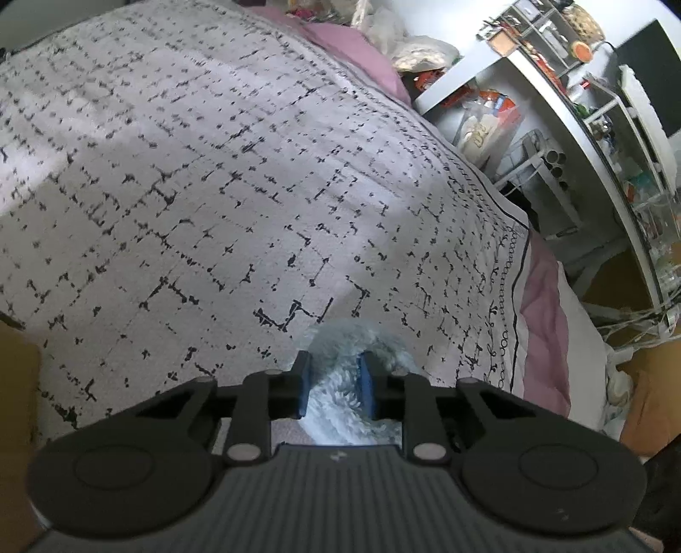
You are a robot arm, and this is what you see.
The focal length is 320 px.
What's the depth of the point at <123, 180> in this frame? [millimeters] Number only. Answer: 183
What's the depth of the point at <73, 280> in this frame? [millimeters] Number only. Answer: 144
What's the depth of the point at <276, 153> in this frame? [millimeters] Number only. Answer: 267
